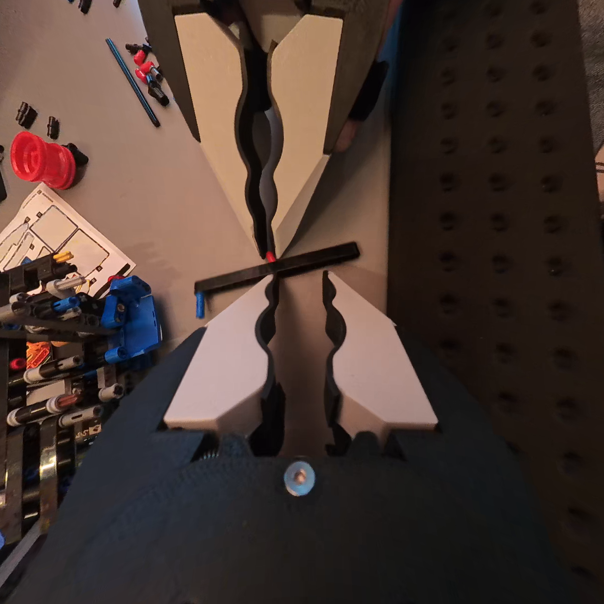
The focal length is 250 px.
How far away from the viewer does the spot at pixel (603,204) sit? 138 mm
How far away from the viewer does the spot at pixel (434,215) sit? 132 mm
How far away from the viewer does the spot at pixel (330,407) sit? 75 mm
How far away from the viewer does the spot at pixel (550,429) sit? 110 mm
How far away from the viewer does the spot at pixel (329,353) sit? 147 mm
